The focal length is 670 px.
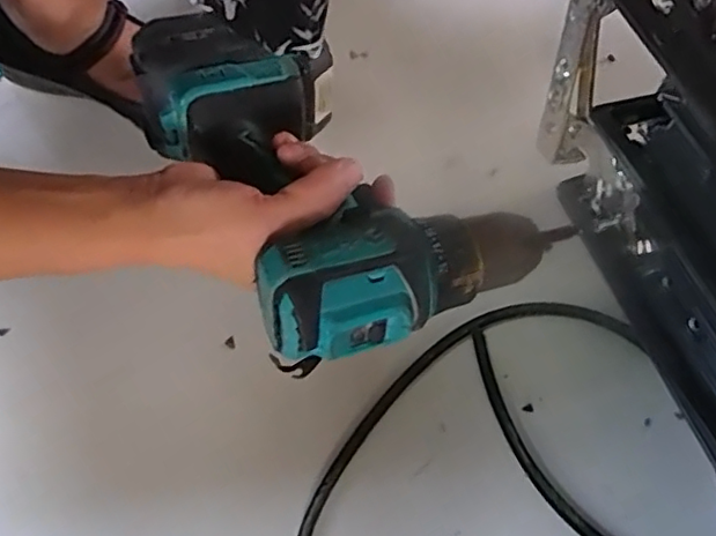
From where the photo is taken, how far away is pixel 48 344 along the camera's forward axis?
445 mm

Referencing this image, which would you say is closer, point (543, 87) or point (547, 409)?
point (547, 409)

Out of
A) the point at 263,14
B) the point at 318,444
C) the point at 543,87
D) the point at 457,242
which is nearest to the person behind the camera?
the point at 457,242

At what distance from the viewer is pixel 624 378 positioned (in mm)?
443

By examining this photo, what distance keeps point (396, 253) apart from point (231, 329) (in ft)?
0.629

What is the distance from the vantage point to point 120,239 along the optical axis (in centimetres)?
31.1

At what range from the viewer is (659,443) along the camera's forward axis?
0.424 m

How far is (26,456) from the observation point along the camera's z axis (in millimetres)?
412

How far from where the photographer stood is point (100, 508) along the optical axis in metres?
0.400

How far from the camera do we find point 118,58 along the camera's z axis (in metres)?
0.505

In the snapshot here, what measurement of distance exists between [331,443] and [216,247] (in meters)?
0.162

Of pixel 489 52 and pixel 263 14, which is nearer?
pixel 263 14

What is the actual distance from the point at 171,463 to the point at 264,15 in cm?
27.1

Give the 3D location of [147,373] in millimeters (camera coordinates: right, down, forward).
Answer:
(-140, 70, 441)

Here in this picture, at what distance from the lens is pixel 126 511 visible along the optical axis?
15.73 inches

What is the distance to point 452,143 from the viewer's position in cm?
53.6

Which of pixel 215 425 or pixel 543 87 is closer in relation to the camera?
pixel 215 425

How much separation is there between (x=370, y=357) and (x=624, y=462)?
17.1 cm

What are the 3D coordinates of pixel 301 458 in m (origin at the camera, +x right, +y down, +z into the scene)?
(-0.035, 0.117, 0.409)

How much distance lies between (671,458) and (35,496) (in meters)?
0.392

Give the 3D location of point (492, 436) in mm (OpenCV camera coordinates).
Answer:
(85, 107, 422)

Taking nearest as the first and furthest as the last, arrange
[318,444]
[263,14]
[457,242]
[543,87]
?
[457,242] < [263,14] < [318,444] < [543,87]

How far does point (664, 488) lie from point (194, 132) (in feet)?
1.154
